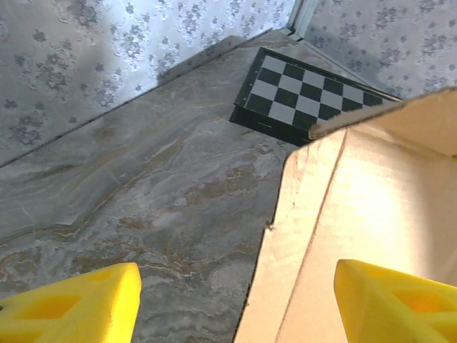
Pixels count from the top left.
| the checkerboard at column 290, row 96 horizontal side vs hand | right |
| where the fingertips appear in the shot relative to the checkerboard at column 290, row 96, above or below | below |
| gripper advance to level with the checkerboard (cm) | 42.9 |
